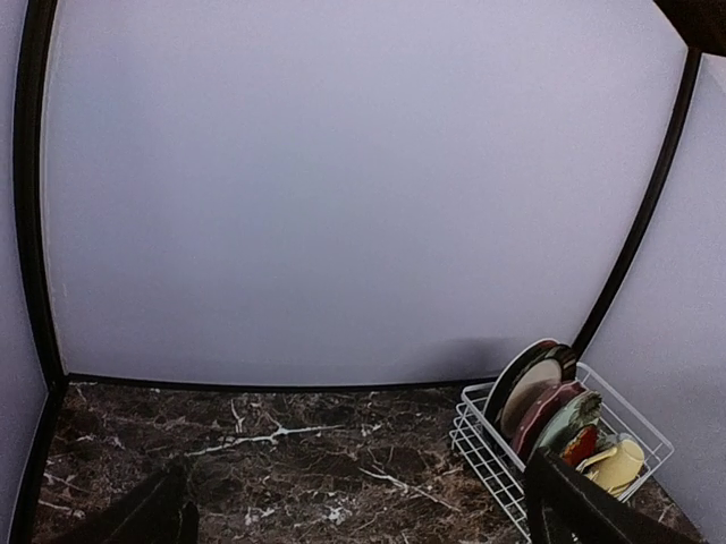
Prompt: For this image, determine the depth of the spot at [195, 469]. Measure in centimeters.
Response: 45.4 cm

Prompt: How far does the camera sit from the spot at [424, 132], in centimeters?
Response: 53.7 cm

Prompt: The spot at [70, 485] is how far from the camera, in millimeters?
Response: 355 mm

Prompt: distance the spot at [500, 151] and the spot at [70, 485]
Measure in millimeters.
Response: 803 mm

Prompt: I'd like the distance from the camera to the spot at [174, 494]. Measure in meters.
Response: 0.078 m

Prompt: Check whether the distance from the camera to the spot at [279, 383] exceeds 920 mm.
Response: nope

